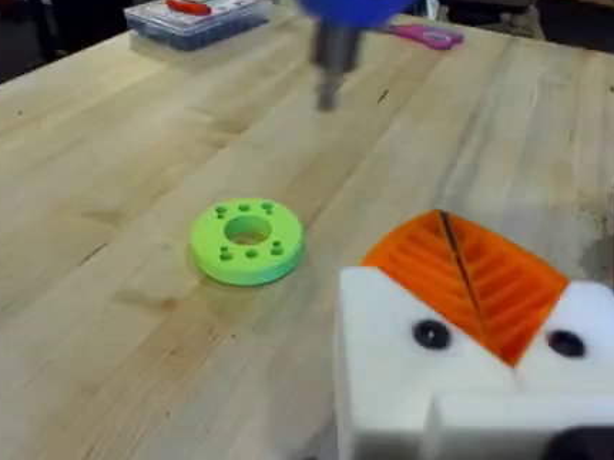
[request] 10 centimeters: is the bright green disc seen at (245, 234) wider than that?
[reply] No
